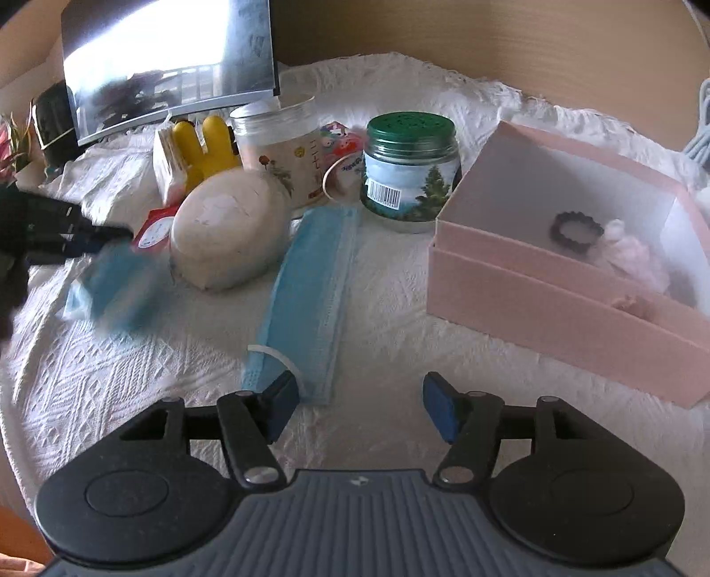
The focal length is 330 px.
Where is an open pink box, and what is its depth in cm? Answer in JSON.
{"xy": [573, 262], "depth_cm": 12.7}
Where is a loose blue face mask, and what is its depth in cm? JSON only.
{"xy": [310, 288], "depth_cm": 20.6}
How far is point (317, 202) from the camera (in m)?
0.29
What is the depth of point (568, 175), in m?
0.25
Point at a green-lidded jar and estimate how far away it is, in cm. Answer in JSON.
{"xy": [408, 173], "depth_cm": 21.5}
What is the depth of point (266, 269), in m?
0.23
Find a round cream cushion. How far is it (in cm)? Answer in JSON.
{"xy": [226, 230], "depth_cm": 21.3}
